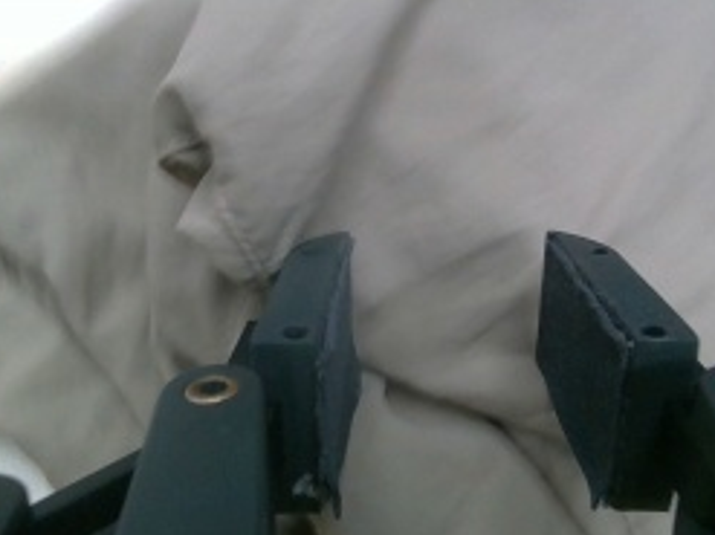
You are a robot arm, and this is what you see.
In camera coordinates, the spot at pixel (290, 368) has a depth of 3 in.
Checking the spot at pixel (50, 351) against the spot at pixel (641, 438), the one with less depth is the spot at pixel (641, 438).
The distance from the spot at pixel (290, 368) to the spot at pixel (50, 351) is 2 in.
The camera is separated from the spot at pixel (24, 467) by 4 in.
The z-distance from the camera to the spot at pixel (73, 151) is 5 in.
